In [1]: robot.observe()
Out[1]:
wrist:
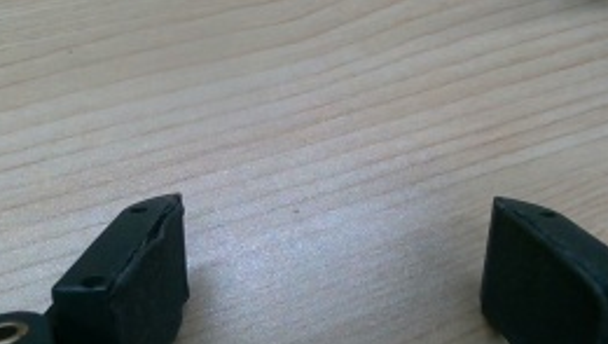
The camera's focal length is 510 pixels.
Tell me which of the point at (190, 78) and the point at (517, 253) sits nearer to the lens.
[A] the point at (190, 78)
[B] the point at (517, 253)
[B]

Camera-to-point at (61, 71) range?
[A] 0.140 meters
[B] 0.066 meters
[A]

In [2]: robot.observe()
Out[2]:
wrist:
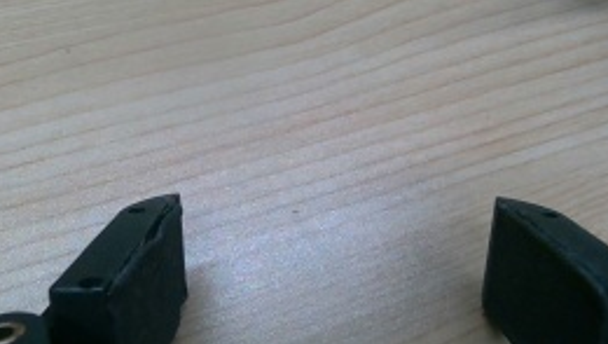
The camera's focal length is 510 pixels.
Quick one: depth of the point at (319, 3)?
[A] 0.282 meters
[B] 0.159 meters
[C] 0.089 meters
[B]

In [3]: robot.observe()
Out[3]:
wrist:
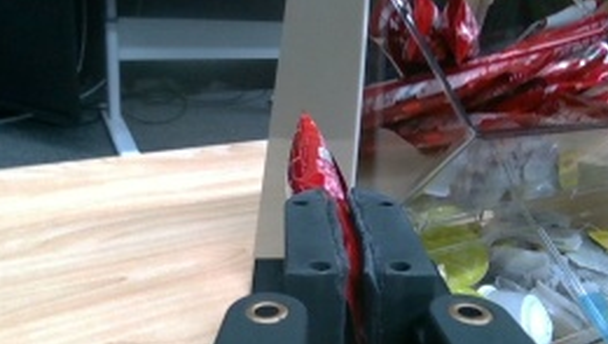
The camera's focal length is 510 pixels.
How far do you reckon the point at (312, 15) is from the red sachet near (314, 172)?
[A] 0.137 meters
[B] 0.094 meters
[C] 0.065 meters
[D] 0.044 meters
[A]

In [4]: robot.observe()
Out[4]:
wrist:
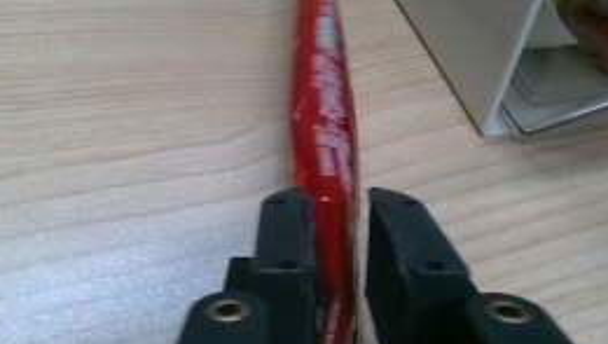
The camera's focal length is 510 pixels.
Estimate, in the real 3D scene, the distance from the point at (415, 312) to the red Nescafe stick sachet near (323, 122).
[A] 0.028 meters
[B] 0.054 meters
[B]

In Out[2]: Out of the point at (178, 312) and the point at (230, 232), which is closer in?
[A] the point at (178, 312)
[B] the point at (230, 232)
[A]

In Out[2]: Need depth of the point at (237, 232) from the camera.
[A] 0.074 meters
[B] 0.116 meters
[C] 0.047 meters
[B]

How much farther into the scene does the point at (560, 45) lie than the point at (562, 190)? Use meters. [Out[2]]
0.028 meters

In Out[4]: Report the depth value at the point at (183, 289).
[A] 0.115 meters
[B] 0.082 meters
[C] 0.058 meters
[A]

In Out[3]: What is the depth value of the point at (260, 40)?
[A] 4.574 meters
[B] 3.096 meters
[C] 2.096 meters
[C]

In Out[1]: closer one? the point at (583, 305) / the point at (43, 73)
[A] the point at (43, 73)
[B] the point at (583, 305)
[B]

